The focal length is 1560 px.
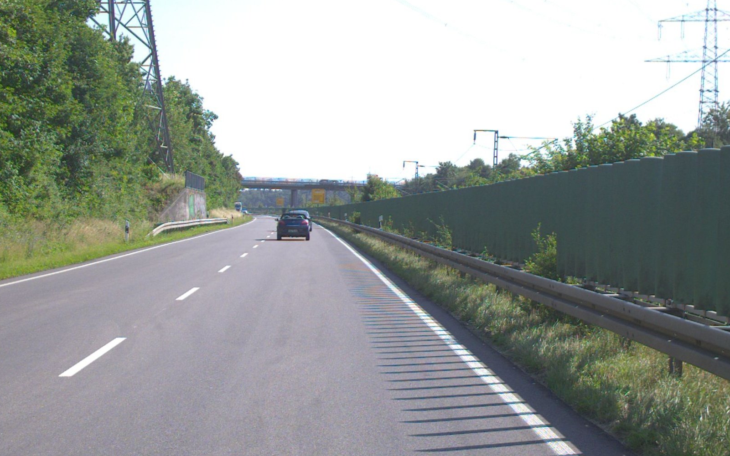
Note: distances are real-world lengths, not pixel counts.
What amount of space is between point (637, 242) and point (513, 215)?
9946 millimetres

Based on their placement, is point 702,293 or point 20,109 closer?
point 702,293

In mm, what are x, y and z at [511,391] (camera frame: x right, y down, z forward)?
(1274, 1418, 13616)

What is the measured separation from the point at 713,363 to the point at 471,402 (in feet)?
8.55

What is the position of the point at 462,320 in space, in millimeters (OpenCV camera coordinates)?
(1355, 1277, 21683)

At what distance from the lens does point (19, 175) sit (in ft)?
172

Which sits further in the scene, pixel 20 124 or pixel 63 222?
pixel 63 222

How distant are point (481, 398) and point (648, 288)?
2.36 metres

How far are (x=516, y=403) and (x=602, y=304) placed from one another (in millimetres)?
2273

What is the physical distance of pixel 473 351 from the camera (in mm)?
16975

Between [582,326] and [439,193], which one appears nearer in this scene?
[582,326]

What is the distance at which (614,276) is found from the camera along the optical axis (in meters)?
15.6

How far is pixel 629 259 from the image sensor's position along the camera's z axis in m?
15.0

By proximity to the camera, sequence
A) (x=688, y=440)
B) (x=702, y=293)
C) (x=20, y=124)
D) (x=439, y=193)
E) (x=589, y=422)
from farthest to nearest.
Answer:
(x=20, y=124) → (x=439, y=193) → (x=702, y=293) → (x=589, y=422) → (x=688, y=440)

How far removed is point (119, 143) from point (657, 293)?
58557mm

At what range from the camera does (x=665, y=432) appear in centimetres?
1034

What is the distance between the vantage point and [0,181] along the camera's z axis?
49.6 m

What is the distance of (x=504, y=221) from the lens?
25674 millimetres

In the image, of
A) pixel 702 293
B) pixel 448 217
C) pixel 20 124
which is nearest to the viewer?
pixel 702 293

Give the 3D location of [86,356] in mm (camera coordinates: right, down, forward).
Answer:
(-2867, 1313, 16075)

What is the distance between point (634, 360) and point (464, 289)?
13.8m

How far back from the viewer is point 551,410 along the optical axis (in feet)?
39.4

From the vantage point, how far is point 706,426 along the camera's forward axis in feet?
32.5
